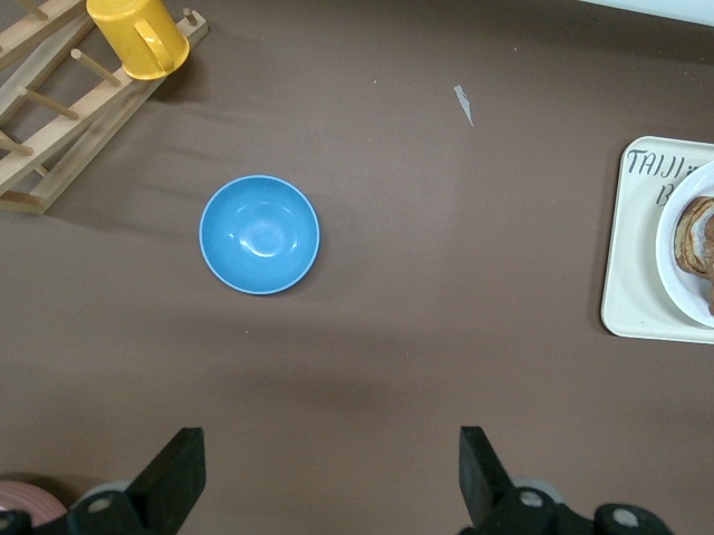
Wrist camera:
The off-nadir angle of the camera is 5°.
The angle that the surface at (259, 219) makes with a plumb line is 77°.
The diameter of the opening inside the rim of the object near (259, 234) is 0.120 m.
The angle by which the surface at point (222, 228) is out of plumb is 44°.
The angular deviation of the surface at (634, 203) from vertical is 90°.
